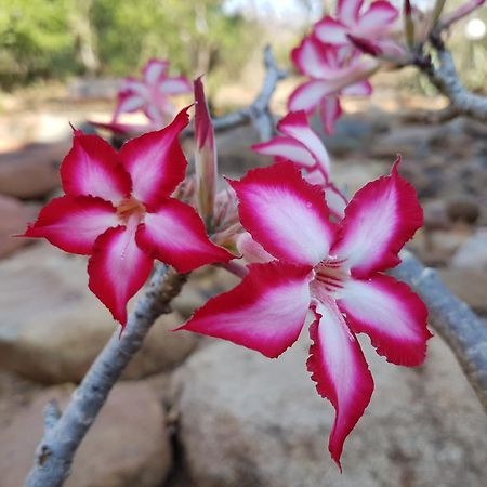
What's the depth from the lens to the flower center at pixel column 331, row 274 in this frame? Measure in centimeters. Approx. 23.6 centimeters
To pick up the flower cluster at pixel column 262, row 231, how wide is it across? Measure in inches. Approx. 3.7 inches
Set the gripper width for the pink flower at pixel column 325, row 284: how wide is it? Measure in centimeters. Approx. 7.2 centimeters
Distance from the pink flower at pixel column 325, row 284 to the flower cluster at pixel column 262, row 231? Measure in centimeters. Approx. 2.6 centimeters
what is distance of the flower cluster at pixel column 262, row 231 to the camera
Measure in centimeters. Approx. 21.9 centimeters
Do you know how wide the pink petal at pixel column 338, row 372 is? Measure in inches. Approx. 0.5 inches
